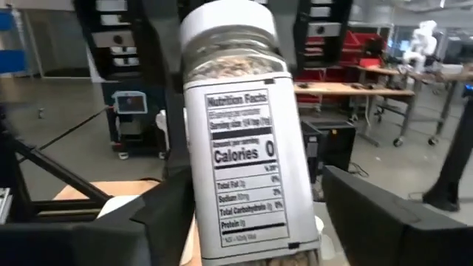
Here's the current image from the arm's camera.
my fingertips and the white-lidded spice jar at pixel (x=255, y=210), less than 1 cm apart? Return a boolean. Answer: false
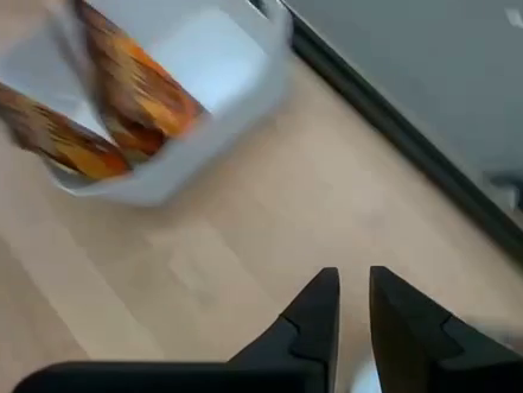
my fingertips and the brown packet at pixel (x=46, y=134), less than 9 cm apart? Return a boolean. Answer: false
